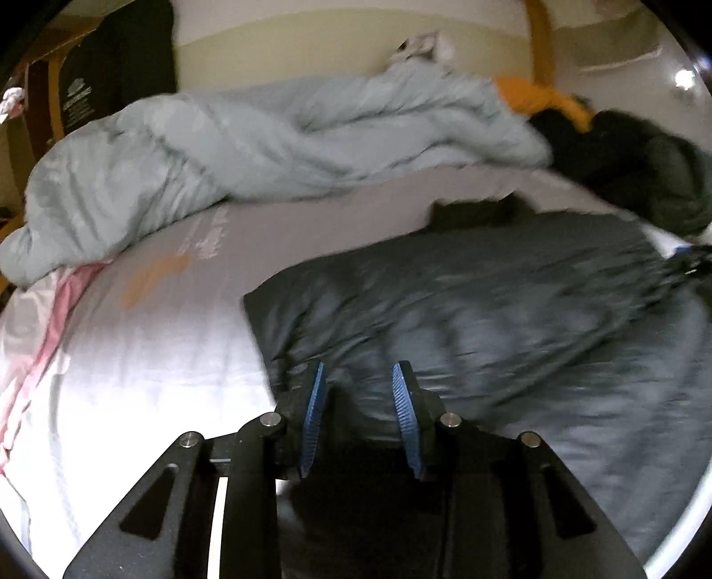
[request] Tell me: the dark grey quilted puffer jacket located at [490, 312] or the crumpled pale blue duvet located at [267, 147], which is nearer the camera?
[reply] the dark grey quilted puffer jacket
[request] What is the depth value of the surface at [220, 211]?
[reply] 491 millimeters
[request] depth of the surface at [144, 425]
[reply] 158 millimeters
[request] How far does the white bed sheet located at [134, 379] lie from the point of view of this shot?
[reply] 194 millimeters
